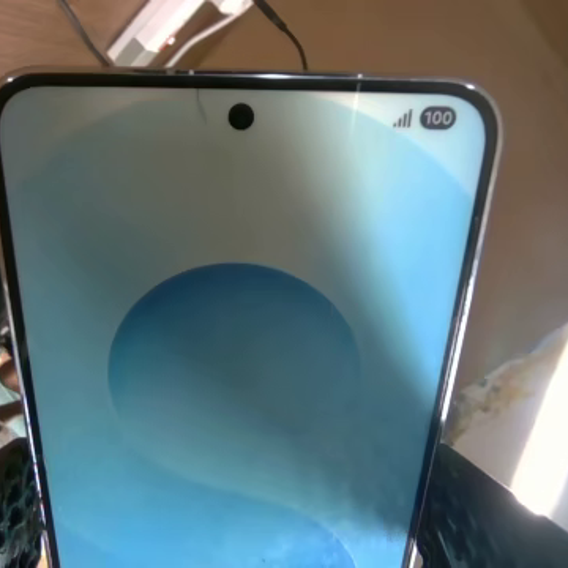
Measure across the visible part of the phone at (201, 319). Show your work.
Real size ≈ 6.9 cm
Edges: (11, 319), (463, 319)
Size in the image = 463 - 11 = 452 px
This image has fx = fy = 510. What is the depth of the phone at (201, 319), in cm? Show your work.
Distance from the camera = focal length · real size / size in the image = 510 · 6.9 / 452 = 7.8 cm
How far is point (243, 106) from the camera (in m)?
0.069
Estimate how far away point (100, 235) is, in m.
0.074
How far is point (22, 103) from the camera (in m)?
0.067
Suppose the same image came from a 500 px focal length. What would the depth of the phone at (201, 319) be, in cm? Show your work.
Distance from the camera = focal length · real size / size in the image = 500 · 6.9 / 452 = 7.6 cm
